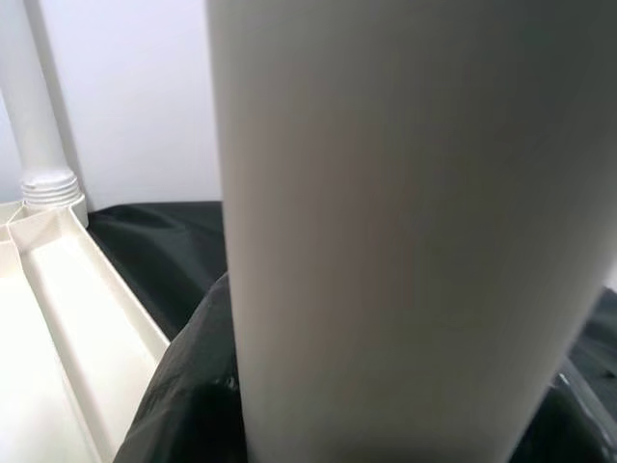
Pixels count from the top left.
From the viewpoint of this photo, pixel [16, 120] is 0.424m away.
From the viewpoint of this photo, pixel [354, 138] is 0.044m away.
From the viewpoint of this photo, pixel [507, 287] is 0.049m away.
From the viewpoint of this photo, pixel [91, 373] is 0.283m away.
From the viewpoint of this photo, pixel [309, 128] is 0.046m away.
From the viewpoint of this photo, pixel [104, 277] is 0.381m away.
